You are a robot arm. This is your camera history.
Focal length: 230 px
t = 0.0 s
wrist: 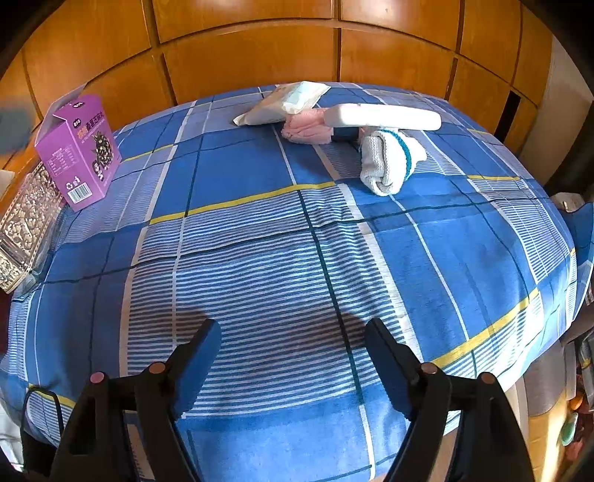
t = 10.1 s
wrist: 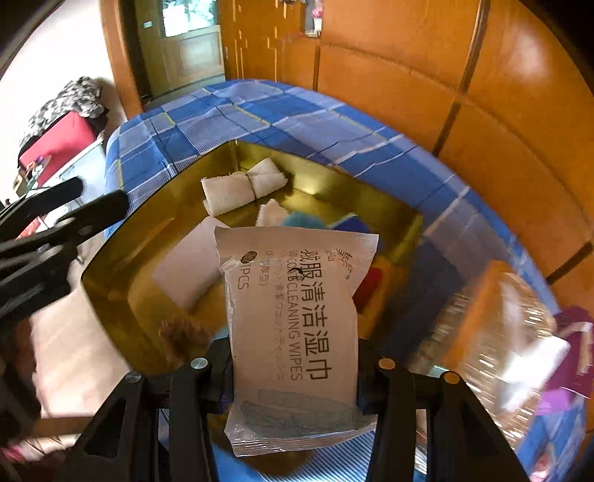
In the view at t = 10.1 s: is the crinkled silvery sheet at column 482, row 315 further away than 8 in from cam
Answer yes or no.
No.
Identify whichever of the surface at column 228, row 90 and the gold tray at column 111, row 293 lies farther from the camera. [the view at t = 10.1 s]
The surface at column 228, row 90.
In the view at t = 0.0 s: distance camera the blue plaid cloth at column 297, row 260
5.6 in.
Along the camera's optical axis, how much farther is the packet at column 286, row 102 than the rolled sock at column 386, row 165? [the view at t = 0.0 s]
2.3 in.
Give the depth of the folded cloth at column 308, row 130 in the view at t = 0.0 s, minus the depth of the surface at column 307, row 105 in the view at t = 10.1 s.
-9.7 in.
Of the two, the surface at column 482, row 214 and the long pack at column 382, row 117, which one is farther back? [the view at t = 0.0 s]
The surface at column 482, row 214.
